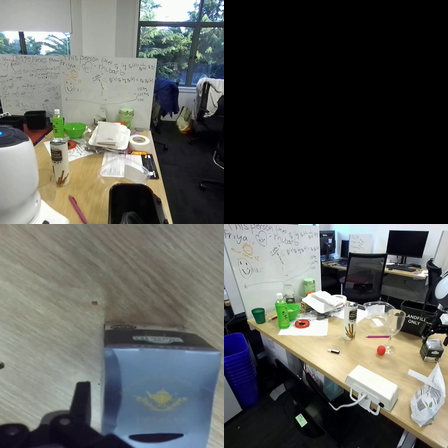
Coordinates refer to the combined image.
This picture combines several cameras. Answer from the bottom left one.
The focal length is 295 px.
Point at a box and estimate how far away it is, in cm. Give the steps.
Position in the image: (160, 379)
Opposite edges: (103, 390), (213, 396)
Apparent span = sqrt((213 - 103)**2 + (396 - 390)**2) = 110 px
Real span ~ 5.8 cm
Distance from the camera = focal length * real span / apparent span = 295 * 5.8 / 110 = 15.6 cm
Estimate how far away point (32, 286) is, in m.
0.219
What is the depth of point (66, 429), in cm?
11.0
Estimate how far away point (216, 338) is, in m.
0.234
